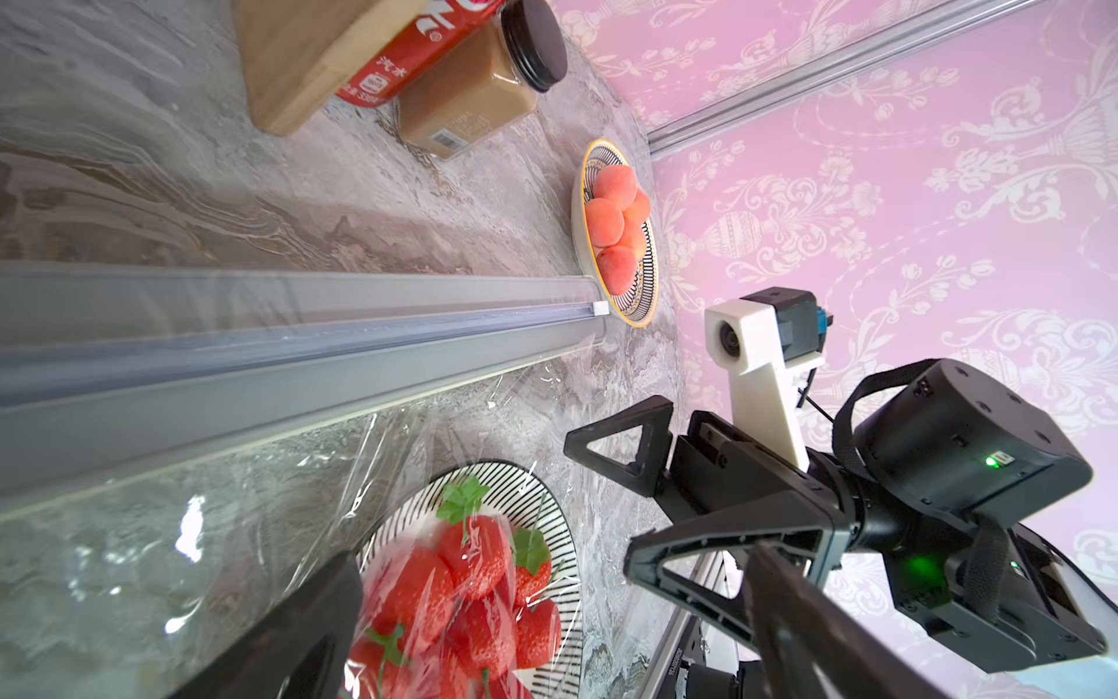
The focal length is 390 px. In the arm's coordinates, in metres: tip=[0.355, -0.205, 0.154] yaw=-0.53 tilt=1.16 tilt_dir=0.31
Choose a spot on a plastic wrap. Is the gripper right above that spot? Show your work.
Plastic wrap: at (141, 574)
Spot straight below the gripper: (283, 523)
Error right in the image ≈ -0.042 m
Error up in the image ≈ -0.011 m
Image right, in the arm's axes = (cos(yaw), sin(yaw)) = (cos(-0.53), sin(-0.53)) = (0.863, -0.506)
Image up, in the arm's axes = (-sin(yaw), cos(yaw)) = (0.506, 0.863)
Move = error right × image right + error up × image up = -0.042 × (0.863, -0.506) + (-0.011) × (0.506, 0.863) = (-0.042, 0.012) m
Target = tip + move = (0.355, -0.205) + (-0.042, 0.012) = (0.313, -0.193) m
Length of the move = √((-0.042)² + 0.012²) = 0.044 m
Lined up (within 0.02 m)? 0.044 ≥ 0.02, so no
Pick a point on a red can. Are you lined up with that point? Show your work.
Red can: at (378, 83)
Spot straight below the gripper: (283, 523)
Error right in the image ≈ -0.004 m
Error up in the image ≈ 0.201 m
Image right, in the arm's axes = (cos(yaw), sin(yaw)) = (cos(-0.53), sin(-0.53)) = (0.863, -0.506)
Image up, in the arm's axes = (-sin(yaw), cos(yaw)) = (0.506, 0.863)
Move = error right × image right + error up × image up = -0.004 × (0.863, -0.506) + 0.201 × (0.506, 0.863) = (0.098, 0.175) m
Target = tip + move = (0.355, -0.205) + (0.098, 0.175) = (0.453, -0.030) m
Length of the move = √(0.098² + 0.175²) = 0.201 m
Lined up (within 0.02 m)? 0.201 ≥ 0.02, so no
